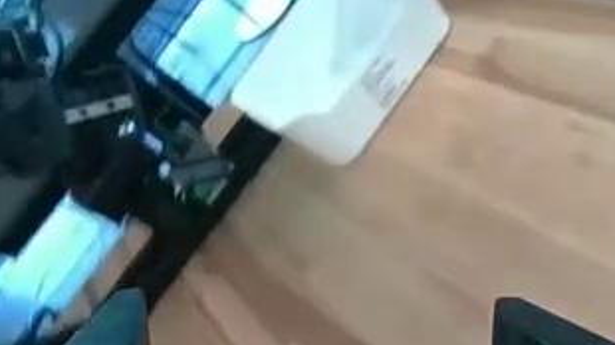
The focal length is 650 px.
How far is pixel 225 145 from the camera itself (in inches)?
29.57

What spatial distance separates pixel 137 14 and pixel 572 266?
0.783 m

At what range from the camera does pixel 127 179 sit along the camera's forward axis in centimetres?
64.7

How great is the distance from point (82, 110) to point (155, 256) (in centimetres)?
27.8

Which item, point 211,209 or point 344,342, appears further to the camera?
point 211,209

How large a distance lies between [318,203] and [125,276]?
11.00 inches

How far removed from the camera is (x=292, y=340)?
52.6cm

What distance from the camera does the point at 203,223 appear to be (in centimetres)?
70.6

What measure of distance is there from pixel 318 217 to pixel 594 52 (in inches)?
10.46

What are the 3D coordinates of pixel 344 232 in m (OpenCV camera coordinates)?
(0.032, 0.053, 0.554)

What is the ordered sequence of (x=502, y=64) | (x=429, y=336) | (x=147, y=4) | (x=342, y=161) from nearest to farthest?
1. (x=429, y=336)
2. (x=502, y=64)
3. (x=342, y=161)
4. (x=147, y=4)

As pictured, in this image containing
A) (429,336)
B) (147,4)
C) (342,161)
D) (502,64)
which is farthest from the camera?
(147,4)

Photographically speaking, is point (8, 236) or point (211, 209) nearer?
point (211, 209)

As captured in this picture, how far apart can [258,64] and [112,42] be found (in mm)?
421

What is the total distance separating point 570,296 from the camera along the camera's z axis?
380 millimetres

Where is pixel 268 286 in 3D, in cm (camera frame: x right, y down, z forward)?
(-3.5, 10.5, 58.7)

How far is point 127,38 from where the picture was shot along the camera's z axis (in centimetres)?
103.1

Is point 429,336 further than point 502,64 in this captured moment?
No

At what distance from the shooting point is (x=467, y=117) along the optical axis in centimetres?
52.5

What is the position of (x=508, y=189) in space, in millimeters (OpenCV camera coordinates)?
(144, 12, 456)

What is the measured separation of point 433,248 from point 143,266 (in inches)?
15.07

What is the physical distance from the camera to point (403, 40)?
578 millimetres

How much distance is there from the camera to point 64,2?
1.118 m
